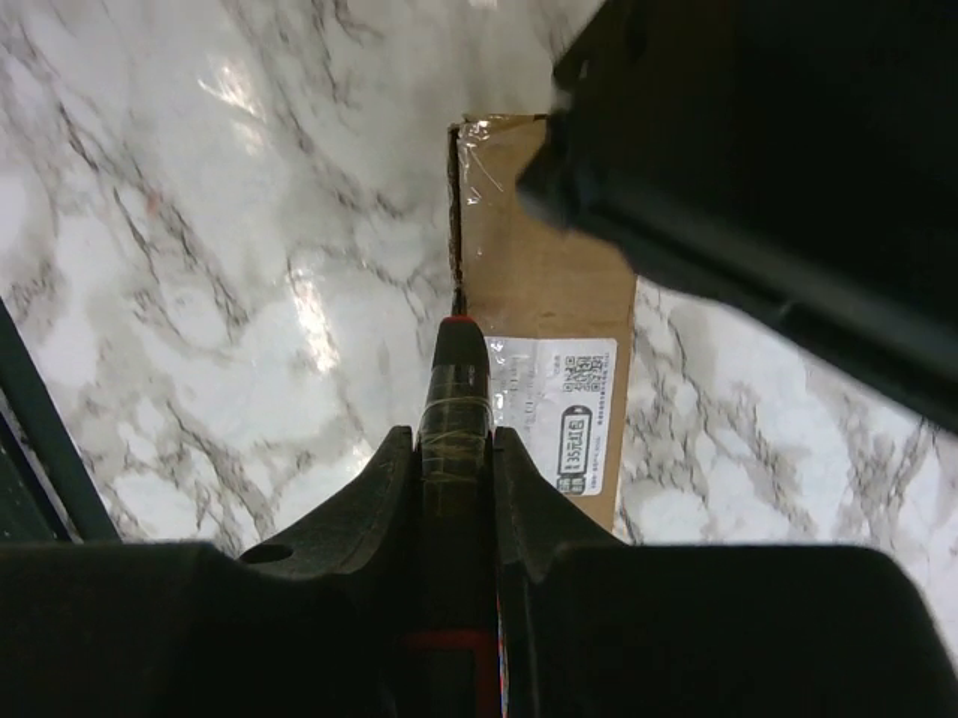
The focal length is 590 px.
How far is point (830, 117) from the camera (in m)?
0.063
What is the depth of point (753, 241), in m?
0.072
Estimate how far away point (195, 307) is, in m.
0.304
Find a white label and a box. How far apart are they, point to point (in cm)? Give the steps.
White label: at (550, 382), depth ≈ 24.8 cm
Box: at (550, 295), depth ≈ 23.2 cm
Gap in the image plane ≈ 3.5 cm
Depth gap = 24.8 - 23.2 = 1.6 cm
Total distance = √(gap in the image plane² + depth gap²) = √(3.5² + 1.6²) = 3.8 cm
